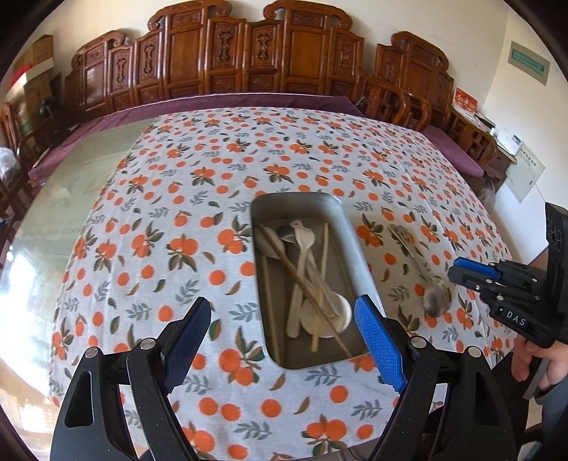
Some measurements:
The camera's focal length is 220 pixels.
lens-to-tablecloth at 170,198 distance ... 13.1 inches
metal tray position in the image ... 347,243
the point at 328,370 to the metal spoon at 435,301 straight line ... 7.2 inches
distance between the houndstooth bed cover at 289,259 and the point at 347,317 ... Houndstooth bed cover not found
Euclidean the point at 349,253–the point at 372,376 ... 6.2 inches
